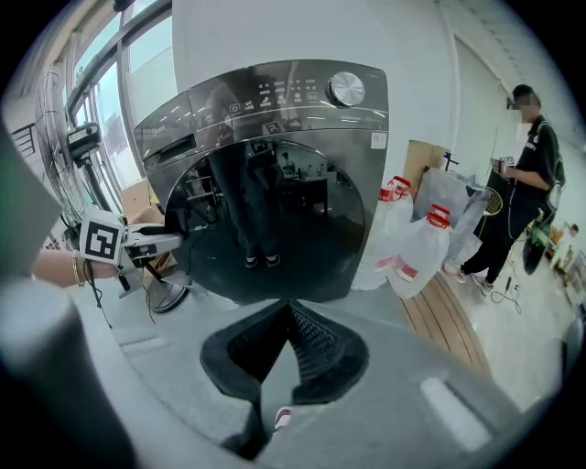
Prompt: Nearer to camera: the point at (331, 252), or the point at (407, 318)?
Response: the point at (331, 252)

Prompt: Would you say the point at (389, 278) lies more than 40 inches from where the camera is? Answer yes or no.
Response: no

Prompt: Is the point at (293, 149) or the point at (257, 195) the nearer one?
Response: the point at (293, 149)

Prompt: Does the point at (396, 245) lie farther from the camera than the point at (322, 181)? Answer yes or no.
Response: yes

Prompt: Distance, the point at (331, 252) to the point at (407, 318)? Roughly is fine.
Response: 28 inches

